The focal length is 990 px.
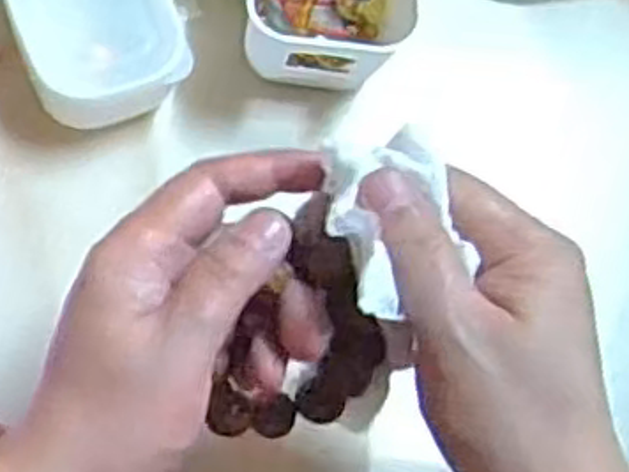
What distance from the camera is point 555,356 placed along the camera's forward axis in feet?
1.08

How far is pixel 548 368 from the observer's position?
326mm

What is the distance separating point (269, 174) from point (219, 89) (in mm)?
178

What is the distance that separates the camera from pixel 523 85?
56.5 cm

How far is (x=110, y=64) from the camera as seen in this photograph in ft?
1.55

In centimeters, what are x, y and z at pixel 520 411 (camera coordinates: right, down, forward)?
(5.7, 5.1, 32.0)

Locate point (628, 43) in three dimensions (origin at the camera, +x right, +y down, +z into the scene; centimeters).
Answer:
(15.7, -10.2, 57.5)

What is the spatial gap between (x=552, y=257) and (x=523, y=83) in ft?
0.79

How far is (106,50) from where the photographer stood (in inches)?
18.66

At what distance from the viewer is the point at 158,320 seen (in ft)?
1.02

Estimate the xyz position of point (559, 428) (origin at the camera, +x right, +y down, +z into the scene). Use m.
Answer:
(0.068, 0.056, 0.323)

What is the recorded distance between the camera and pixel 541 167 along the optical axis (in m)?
0.55

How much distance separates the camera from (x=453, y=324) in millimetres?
325

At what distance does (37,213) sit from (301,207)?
0.17 metres

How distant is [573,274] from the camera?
1.132 ft
